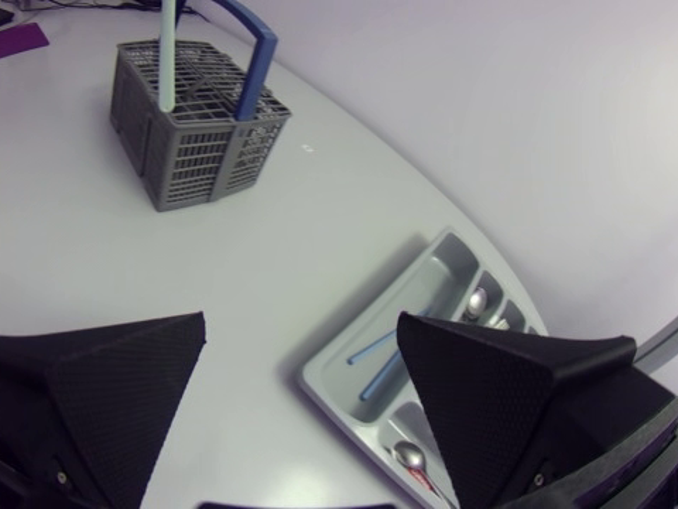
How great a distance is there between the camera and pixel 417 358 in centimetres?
9.4

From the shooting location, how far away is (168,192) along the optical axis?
0.960 feet

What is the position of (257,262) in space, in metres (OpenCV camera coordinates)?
(-0.088, 0.009, 0.343)

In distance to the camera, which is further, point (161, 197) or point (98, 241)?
point (161, 197)

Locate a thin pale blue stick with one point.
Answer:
[167, 57]

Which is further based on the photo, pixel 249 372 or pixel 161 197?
pixel 161 197

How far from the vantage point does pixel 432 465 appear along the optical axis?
0.941 ft

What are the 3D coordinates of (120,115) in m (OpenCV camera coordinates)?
(-0.274, -0.176, 0.311)

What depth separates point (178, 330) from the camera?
0.079 meters

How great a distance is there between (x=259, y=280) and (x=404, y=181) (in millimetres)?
431

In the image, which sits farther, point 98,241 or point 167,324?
point 98,241

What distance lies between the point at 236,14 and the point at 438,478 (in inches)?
20.29

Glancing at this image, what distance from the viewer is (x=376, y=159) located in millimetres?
652

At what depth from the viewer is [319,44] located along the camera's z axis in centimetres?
70.1

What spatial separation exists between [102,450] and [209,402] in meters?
0.215

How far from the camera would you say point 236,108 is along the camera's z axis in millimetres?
268

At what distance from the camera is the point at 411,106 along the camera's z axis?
681 millimetres

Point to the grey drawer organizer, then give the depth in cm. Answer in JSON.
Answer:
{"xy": [346, 375], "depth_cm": 31.1}

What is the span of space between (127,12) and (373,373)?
3.751ft

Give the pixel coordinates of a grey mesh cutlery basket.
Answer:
(198, 142)
